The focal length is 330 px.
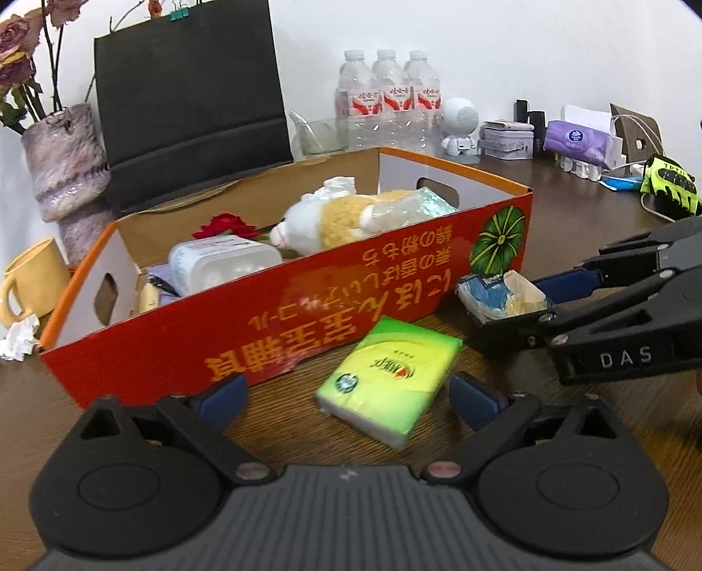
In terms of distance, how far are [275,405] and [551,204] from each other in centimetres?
42.1

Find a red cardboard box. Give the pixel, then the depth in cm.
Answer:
[307, 285], 15.8 cm

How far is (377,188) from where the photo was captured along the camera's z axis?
0.407 m

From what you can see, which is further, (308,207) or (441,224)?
(308,207)

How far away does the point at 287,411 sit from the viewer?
0.165 metres

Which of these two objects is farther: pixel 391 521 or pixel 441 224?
pixel 441 224

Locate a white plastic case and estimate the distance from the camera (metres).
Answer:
(220, 264), 0.194 metres

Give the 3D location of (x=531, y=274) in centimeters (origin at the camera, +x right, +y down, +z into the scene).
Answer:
(15.2, -1.6, 24.4)

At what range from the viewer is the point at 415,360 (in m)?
0.158

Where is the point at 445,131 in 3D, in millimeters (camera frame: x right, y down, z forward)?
(189, -319, 571)

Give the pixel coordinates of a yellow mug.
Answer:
(30, 281)

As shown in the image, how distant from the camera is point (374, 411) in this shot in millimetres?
138

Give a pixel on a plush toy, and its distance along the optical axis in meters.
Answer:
(351,215), 0.231 meters

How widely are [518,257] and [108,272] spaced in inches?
13.60

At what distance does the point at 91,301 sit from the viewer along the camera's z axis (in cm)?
18.7

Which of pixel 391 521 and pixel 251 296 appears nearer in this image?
pixel 391 521

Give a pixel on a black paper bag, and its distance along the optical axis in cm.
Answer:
[188,97], 33.3 cm

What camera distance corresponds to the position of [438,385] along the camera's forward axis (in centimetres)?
14.8

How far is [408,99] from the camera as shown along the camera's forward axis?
0.494 metres

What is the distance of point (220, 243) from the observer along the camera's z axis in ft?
0.730

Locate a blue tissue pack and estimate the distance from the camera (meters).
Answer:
(499,294), 0.185 meters

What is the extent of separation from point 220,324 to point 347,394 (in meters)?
0.068

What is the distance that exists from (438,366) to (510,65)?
78.6cm
